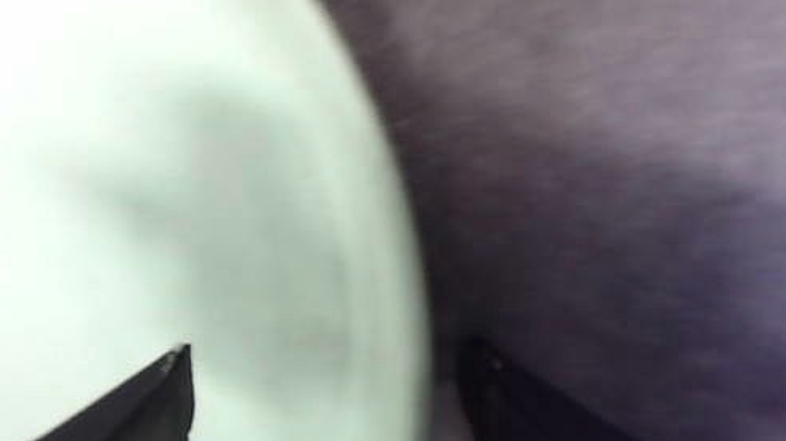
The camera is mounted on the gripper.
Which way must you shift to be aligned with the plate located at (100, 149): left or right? Left
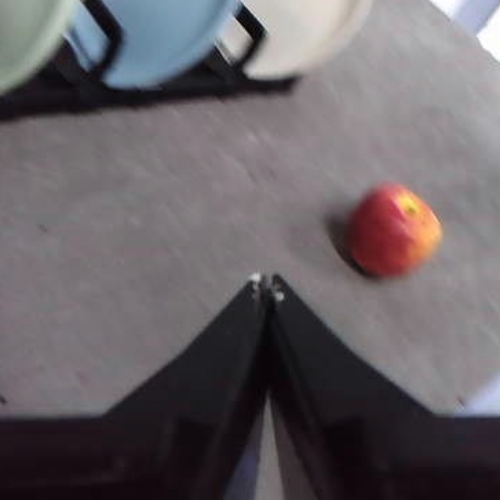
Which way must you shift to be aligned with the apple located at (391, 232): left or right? Right
